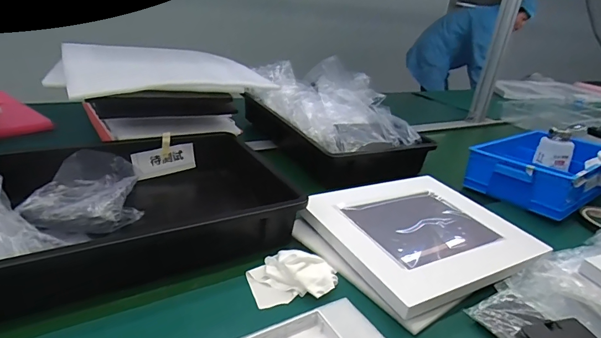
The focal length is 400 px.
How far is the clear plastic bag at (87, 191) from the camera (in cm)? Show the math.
Opposite edges: (17, 211), (144, 212)
True span ~ 16.8 cm
Span in the image = sqrt((144 - 17)**2 + (212 - 211)**2) = 127 px
Distance from the camera = focal length * true span / span in the image = 400 * 16.8 / 127 = 52.9 cm
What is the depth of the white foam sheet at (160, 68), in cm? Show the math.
Opposite edges: (42, 84), (276, 84)
True span ~ 41.6 cm
Span in the image = 276 - 42 = 234 px
Distance from the camera = focal length * true span / span in the image = 400 * 41.6 / 234 = 71.1 cm
